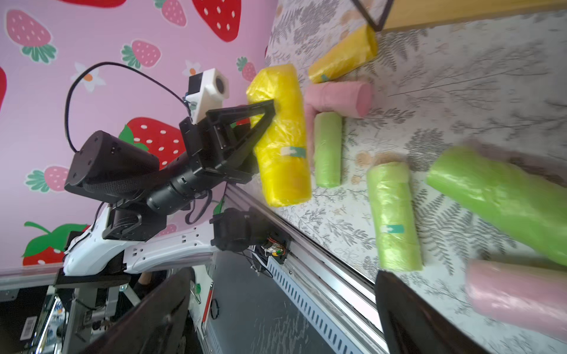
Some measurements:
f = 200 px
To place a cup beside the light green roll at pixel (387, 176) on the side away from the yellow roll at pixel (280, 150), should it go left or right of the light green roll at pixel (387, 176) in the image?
right
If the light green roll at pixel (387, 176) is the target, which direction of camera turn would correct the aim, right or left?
right
